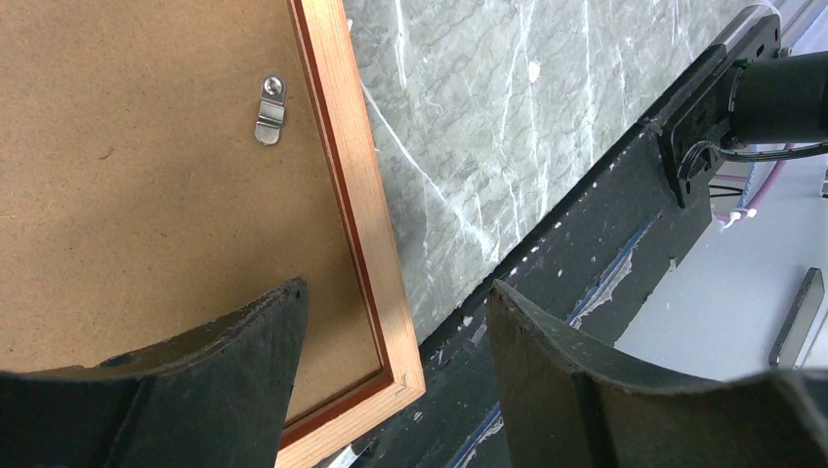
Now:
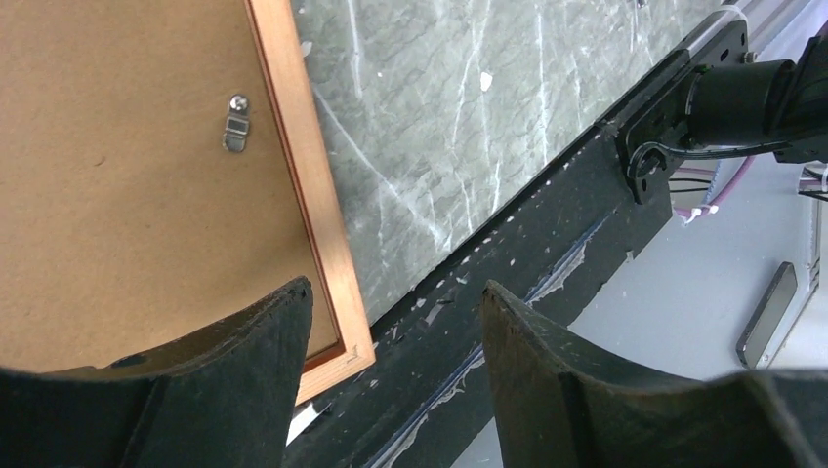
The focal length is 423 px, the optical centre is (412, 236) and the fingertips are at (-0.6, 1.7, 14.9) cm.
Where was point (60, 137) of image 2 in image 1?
[55, 123]
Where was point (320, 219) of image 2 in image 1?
[367, 225]
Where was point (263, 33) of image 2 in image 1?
[303, 2]
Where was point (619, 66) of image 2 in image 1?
[661, 60]
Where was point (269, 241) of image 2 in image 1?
[307, 252]
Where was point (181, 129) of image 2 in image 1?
[205, 115]
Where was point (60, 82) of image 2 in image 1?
[56, 52]
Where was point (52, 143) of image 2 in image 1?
[45, 130]
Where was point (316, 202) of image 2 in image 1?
[362, 204]
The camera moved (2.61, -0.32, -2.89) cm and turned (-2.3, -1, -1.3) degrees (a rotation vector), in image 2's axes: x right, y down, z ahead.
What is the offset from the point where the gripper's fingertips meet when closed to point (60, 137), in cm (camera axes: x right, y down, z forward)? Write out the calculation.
Same point in image 1: (55, 123)
Lens distortion: small
Without the rotation = (55, 123) rotated by (2.3, 1, 1.3) degrees = (66, 98)
Disparity in y = 98 − 137 = -39 px
Pixels from centre = 98 − 236 = -138 px
Depth = (focal length × move down − pixels from centre × move ahead) ÷ disparity = (423 × (-0.32) − (-138) × (-2.89)) ÷ (-39) = (-135.36 − 398.82) ÷ (-39) = -534.18 ÷ (-39) = 13.7 cm
Right of the camera ≈ -11.6 cm
Down from the camera ≈ -3.2 cm
From the fingertips = (right, down, depth) − fingertips = (-11.6, -3.2, 13.7) − (-0.6, 1.7, 14.9) = (-11.0, -4.9, -1.2) cm
Between the fingers? no
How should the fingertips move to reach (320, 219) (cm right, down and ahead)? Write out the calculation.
Same point in image 1: (367, 225)
Lens distortion: small
Without the rotation = (367, 225) rotated by (2.3, 1, 1.3) degrees = (375, 207)
Disparity in x = 375 − 320 = 55 px
Pixels from centre = 375 − 412 = -37 px
Depth = (focal length × move right − pixels from centre × move ahead) ÷ disparity = (423 × 2.61 − (-37) × (-2.89)) ÷ 55 = (1104.03 − 106.93) ÷ 55 = 997.1 ÷ 55 = 18.1 cm
Right of the camera = (x − centre x) × depth ÷ focal length = (320 − 412) × 18.1 ÷ 423 = -3.9 cm
Down from the camera = (y − centre y) × depth ÷ focal length = (219 − 236) × 18.1 ÷ 423 = -0.7 cm
From the fingertips = (right, down, depth) − fingertips = (-3.9, -0.7, 18.1) − (-0.6, 1.7, 14.9) = (-3.3, -2.4, 3.2) cm
Between the fingers? no
